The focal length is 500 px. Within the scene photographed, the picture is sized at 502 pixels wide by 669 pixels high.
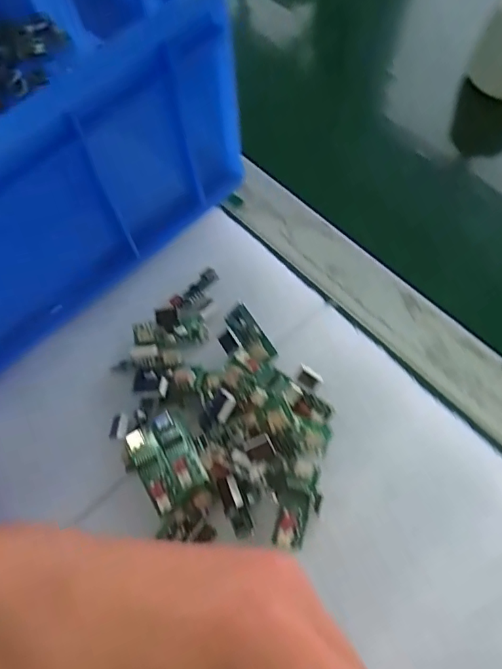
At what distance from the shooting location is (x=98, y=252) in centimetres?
27.8

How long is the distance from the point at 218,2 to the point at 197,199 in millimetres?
110

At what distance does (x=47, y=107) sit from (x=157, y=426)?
0.144 metres

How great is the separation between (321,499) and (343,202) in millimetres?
913

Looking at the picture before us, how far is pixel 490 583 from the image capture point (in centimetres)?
22.0

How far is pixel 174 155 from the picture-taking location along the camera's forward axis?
10.42 inches

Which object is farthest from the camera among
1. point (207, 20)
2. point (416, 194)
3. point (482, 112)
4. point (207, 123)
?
point (416, 194)

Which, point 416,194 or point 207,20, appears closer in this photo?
point 207,20

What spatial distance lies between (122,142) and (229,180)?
0.286 feet

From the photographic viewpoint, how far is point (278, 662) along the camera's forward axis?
0.119 meters

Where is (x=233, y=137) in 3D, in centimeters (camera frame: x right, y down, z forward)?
(-1.0, -11.2, 28.5)

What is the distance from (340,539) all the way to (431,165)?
3.158 ft

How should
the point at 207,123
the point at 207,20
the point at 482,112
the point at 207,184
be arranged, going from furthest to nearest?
the point at 482,112 > the point at 207,184 > the point at 207,123 > the point at 207,20

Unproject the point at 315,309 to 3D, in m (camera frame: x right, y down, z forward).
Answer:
(0.035, -0.014, 0.274)

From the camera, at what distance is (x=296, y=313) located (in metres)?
0.273

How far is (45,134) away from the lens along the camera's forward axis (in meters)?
0.191

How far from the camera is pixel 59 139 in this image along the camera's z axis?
0.200 metres

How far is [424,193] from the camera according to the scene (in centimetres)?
104.4

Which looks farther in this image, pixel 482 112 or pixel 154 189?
pixel 482 112

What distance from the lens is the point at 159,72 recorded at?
210 millimetres

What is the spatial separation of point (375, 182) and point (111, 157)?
89.9 centimetres

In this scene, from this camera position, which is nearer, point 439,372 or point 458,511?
point 458,511

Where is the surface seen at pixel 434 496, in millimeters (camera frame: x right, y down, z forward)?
(84, 74, 231)
